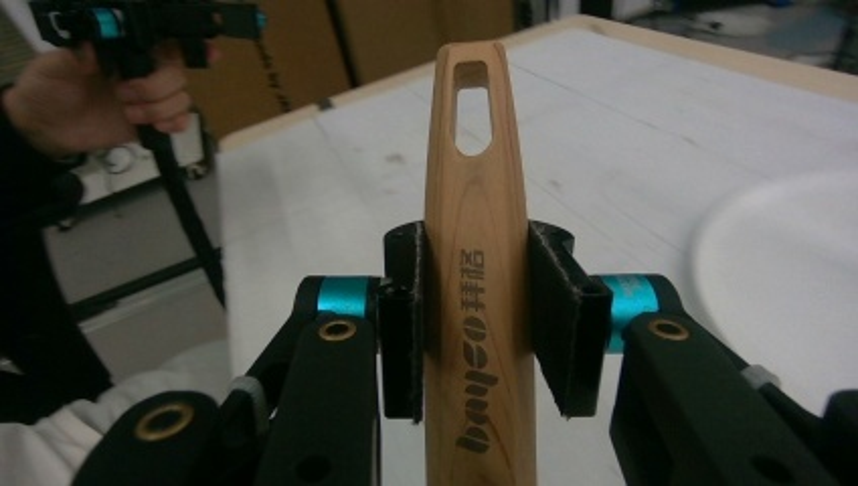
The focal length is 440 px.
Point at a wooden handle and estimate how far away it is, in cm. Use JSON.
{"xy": [480, 436], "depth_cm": 8.3}
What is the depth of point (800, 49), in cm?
187.2
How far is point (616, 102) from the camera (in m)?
0.428
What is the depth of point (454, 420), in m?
0.085
